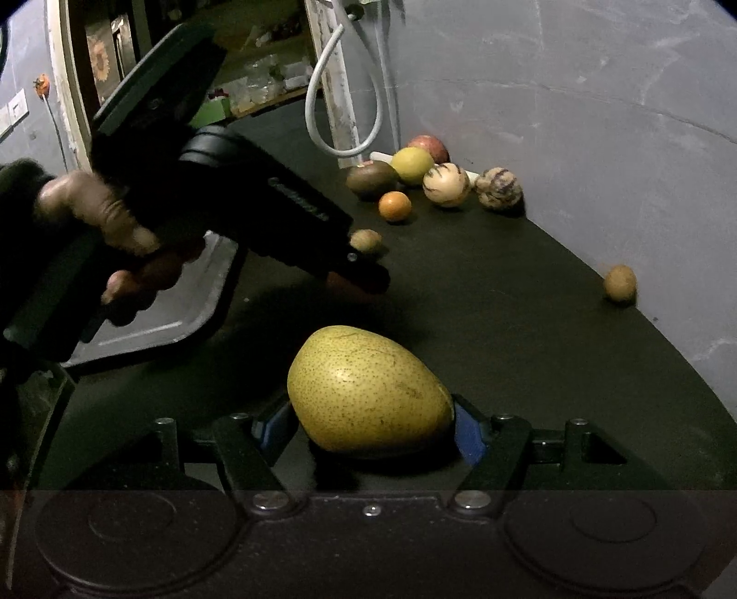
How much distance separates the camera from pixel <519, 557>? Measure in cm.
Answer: Approx. 3.9 centimeters
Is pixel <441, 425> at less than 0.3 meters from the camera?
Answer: Yes
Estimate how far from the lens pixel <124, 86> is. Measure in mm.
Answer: Approx. 99 millimeters
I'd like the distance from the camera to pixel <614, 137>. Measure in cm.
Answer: Approx. 17.9 centimeters
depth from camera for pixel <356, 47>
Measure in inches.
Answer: Approx. 25.0 inches
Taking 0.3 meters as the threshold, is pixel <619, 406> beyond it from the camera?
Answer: No
